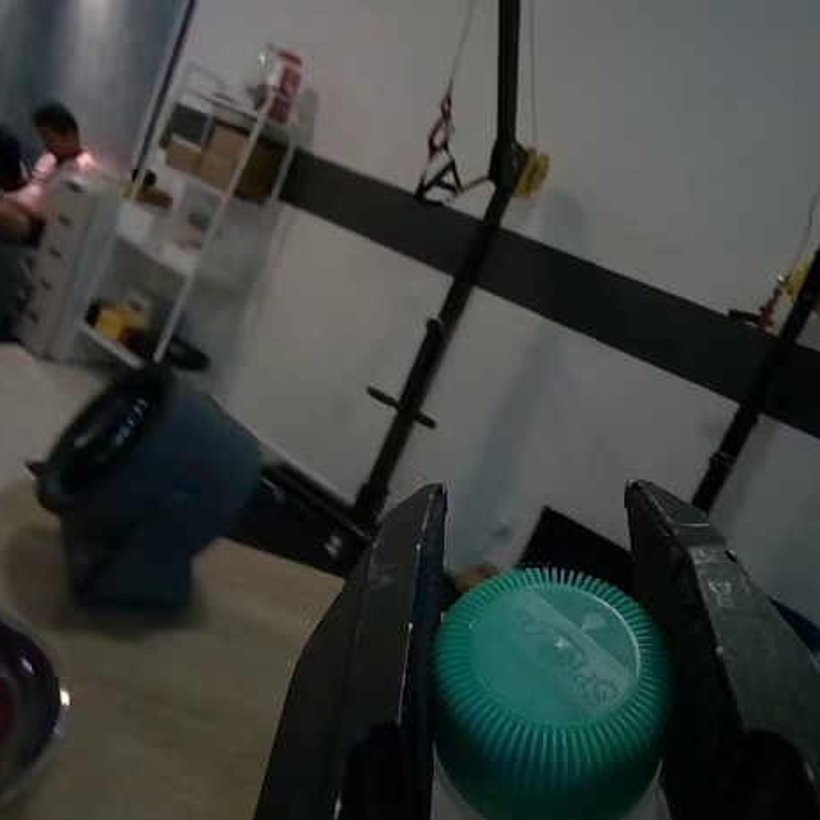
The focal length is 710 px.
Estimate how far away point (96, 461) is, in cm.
53.3
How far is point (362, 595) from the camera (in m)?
0.079
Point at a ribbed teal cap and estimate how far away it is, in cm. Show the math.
Location: (551, 662)
Opposite edges: (438, 704), (669, 704)
Span in pixels = 669 - 438 = 231 px
Actual span ≈ 2.5 cm
Distance from the camera = focal length * actual span / span in pixels = 710 * 2.5 / 231 = 7.7 cm
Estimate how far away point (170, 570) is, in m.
0.545
